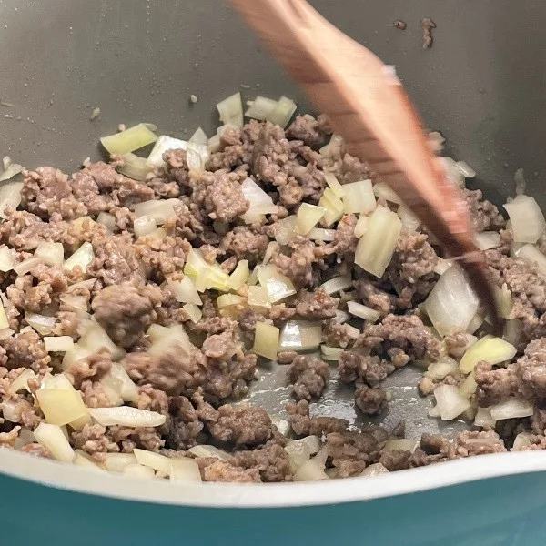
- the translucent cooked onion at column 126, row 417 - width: 7 millimetres
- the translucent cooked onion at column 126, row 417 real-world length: 25 millimetres
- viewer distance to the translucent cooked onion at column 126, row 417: 381 millimetres
